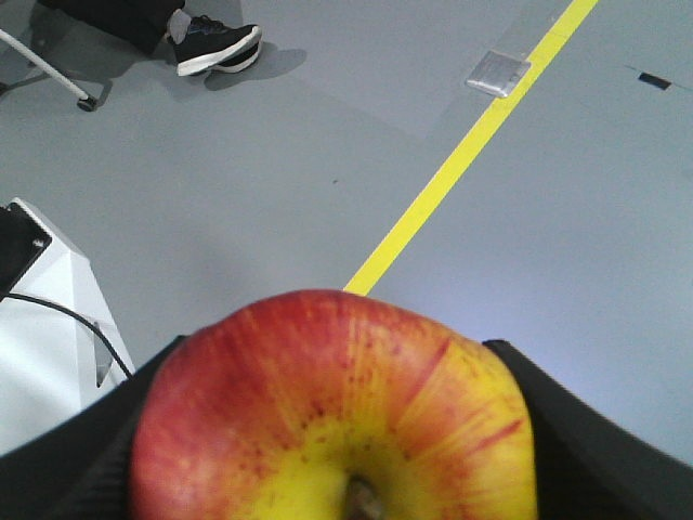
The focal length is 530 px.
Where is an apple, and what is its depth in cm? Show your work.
Position in the image: (321, 405)
Edge pixels: (144, 405), (524, 405)
Apparent size = 524 - 144 = 380 px
Physical size ≈ 6.3 cm
Distance = focal length · physical size / apparent size = 530 · 6.3 / 380 = 8.8 cm
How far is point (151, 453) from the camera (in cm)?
8.2
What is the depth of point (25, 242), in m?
0.533
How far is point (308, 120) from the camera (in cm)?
147.5
